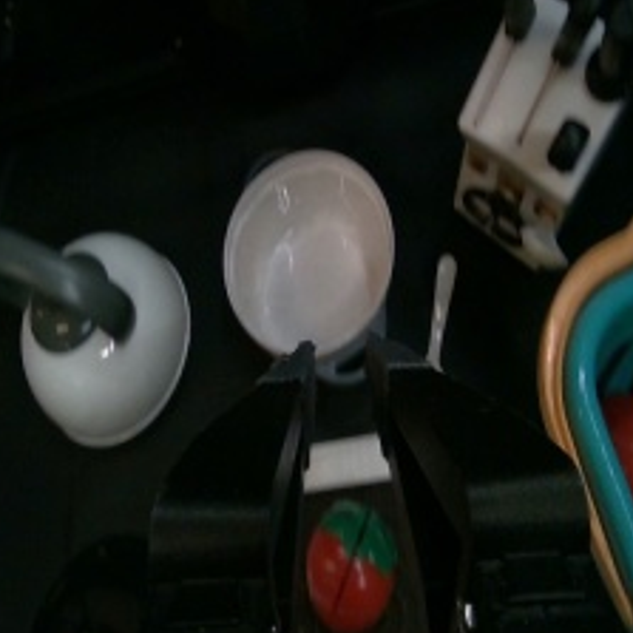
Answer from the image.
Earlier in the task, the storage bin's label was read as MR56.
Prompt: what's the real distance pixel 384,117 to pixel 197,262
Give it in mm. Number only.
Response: 195

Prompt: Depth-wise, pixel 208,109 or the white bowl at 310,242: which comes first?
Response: white bowl at 310,242

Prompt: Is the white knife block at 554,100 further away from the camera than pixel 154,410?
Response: no

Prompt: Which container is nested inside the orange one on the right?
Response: A teal container is inside the orange one.

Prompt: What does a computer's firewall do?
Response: It monitors network traffic and blocks connections that its rules don't allow.

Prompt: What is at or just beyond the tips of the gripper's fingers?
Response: The rim of a white bowl is at or just beyond the fingertips.

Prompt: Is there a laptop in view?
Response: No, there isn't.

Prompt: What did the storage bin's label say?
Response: MR56

